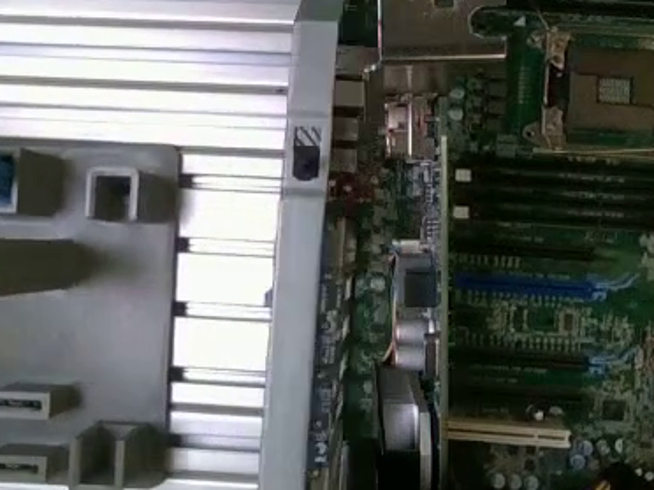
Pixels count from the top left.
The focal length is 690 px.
When the spot at (290,139) and the spot at (468,201) are compared by camera distance, the farther is the spot at (468,201).
In camera coordinates, the spot at (239,459) has a depth of 42.8 cm.
The spot at (269,178) appears at a camera distance of 43.1 cm.
The actual distance between the spot at (468,201) and the spot at (290,150) is close to 16.7 cm.
The spot at (493,406) and the spot at (269,178) sit about 18.9 cm from each other.
The photo places the spot at (290,150) at a depth of 25.3 cm.
Along the camera's viewing axis, the spot at (257,2) is 43.2 cm out.
